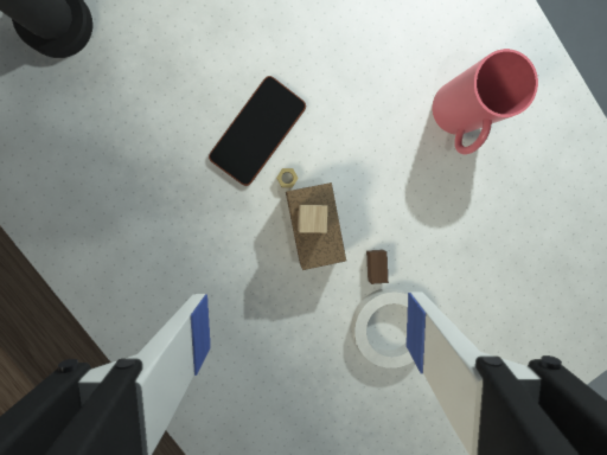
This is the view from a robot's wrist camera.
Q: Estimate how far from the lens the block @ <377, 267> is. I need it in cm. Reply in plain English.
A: Along the camera's viewing axis, the block @ <377, 267> is 53.2 cm out.
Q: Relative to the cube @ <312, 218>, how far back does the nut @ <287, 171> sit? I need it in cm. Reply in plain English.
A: Behind the cube @ <312, 218>, at a greater camera distance, sits the nut @ <287, 171>, by 7.1 cm.
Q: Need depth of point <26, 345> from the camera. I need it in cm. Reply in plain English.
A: Point <26, 345> lies at roughly 65.8 cm from the camera.
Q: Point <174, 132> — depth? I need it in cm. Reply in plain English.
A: From the viewpoint of this photo, point <174, 132> is 52.1 cm away.
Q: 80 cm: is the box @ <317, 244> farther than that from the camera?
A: No.
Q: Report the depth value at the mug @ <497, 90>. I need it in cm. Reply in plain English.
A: The depth at the mug @ <497, 90> is 50.7 cm.
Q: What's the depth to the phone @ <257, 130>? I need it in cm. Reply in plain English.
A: The phone @ <257, 130> appears at a camera distance of 52.1 cm.
